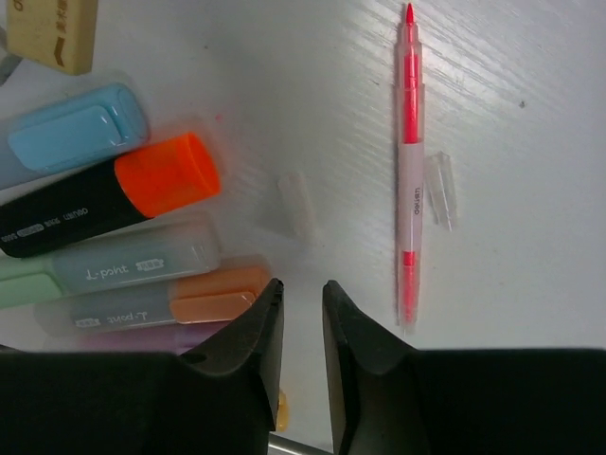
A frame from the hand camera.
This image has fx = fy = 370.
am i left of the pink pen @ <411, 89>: Yes
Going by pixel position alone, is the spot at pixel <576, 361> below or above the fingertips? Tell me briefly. The spot at pixel <576, 361> appears below the fingertips in the photo.
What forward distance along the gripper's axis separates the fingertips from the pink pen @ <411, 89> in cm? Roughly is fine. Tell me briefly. 4 cm ahead.
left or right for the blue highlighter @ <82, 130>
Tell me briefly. left
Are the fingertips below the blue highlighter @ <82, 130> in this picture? Yes.
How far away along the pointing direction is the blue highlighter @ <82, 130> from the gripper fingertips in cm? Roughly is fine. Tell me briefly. The blue highlighter @ <82, 130>: 3 cm.
